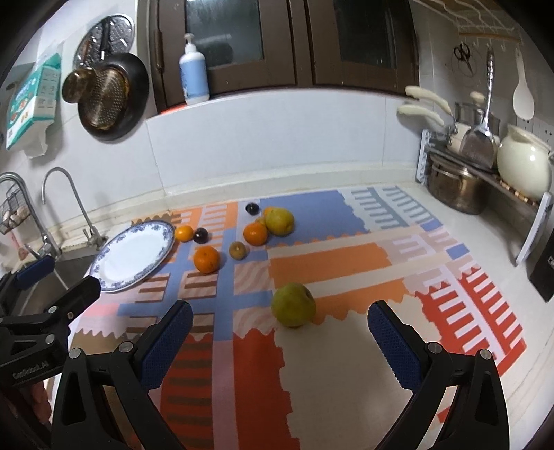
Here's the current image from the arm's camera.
The camera is separated from the surface at column 383, row 324 by 3.4 inches.
Ranking the surface at column 184, row 362 and the surface at column 229, row 77 by depth, the farther comes out as the surface at column 229, row 77.
The z-distance from the camera to the surface at column 434, row 284 is 9.8 inches.
As for the surface at column 248, row 88 and the surface at column 203, row 345, the farther away is the surface at column 248, row 88.
